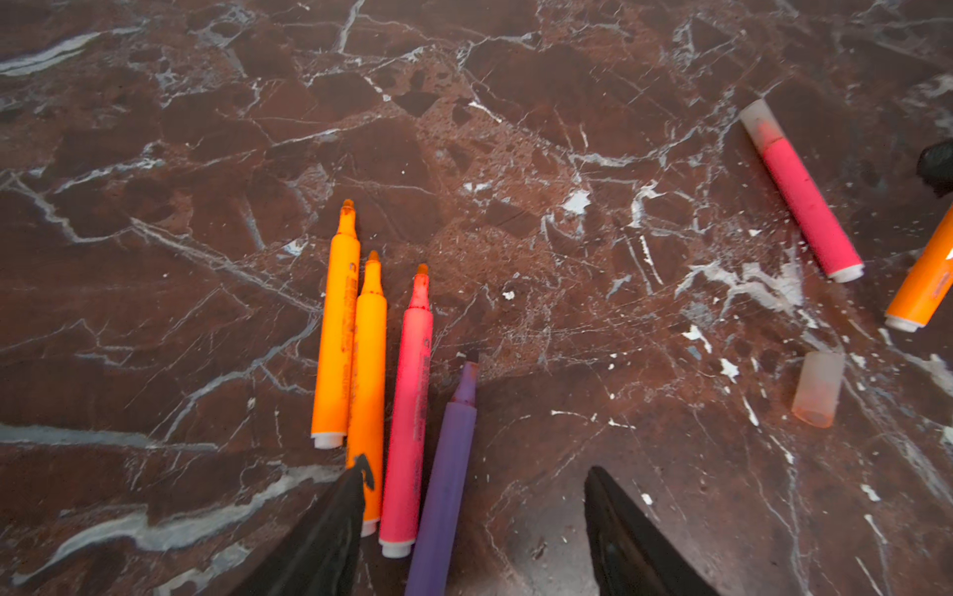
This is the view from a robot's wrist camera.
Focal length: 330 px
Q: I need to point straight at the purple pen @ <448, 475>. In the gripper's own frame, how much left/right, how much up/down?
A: 0.010 m left and 0.041 m down
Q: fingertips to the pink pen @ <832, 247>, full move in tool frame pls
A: 0.223 m right, 0.021 m up and 0.133 m forward
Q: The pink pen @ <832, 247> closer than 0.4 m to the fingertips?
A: Yes
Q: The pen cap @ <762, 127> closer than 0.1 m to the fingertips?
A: No
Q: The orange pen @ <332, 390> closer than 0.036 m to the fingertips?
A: No
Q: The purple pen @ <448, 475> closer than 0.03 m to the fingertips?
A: No
